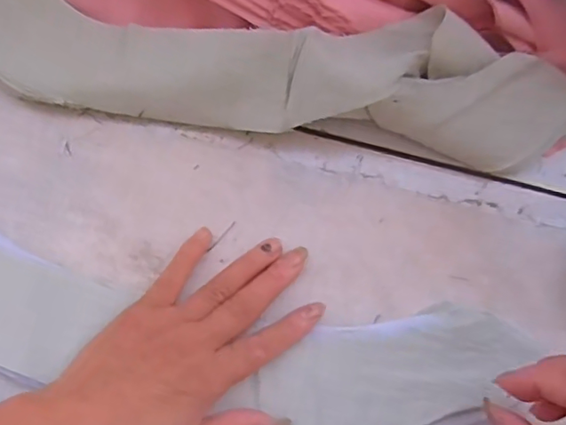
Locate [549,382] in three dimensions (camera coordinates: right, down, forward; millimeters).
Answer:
(117, 76, 247)

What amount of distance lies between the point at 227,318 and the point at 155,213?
0.083 meters

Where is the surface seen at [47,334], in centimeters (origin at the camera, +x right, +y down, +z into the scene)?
(-13.7, 7.1, 30.3)

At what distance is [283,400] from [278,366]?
0.019 meters

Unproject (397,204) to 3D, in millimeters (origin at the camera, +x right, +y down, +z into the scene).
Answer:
(71, -5, 347)

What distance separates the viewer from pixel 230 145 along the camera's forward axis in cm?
34.9

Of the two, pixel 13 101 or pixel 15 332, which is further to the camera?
pixel 13 101

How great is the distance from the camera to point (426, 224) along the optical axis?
343mm

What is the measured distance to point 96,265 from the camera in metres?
0.321

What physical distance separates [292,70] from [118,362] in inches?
7.52

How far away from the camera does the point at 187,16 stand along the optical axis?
1.146 ft

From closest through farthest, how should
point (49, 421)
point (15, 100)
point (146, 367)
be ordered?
1. point (49, 421)
2. point (146, 367)
3. point (15, 100)

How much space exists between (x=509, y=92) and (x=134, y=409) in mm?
280

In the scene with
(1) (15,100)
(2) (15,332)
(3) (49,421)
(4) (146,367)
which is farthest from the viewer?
(1) (15,100)

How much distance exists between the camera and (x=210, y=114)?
1.116 ft

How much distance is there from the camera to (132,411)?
0.264 metres

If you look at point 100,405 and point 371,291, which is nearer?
point 100,405

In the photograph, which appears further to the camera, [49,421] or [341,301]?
[341,301]

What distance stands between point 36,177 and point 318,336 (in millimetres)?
200

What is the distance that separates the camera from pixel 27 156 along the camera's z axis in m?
0.334

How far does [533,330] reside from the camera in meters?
0.332

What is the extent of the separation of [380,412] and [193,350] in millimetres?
110

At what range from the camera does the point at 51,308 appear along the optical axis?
1.011 ft
